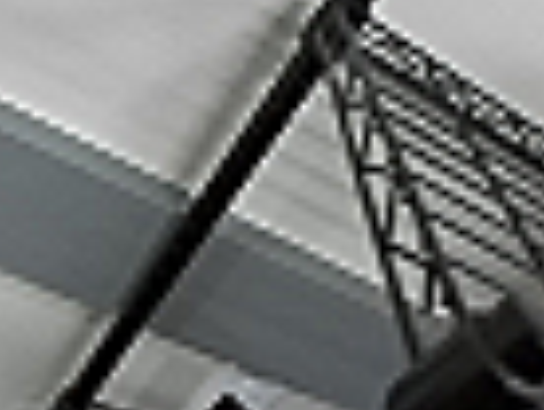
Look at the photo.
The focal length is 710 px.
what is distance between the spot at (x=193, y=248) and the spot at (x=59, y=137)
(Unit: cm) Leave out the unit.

14.6

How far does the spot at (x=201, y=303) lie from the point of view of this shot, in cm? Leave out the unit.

67.8

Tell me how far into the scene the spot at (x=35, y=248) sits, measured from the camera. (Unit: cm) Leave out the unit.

62.8

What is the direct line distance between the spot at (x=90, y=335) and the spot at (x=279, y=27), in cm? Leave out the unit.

36.2

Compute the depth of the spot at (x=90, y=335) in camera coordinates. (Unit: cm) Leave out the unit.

71.6

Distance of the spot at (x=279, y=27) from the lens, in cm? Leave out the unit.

57.5

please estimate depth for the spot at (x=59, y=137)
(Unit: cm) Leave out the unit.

60.0

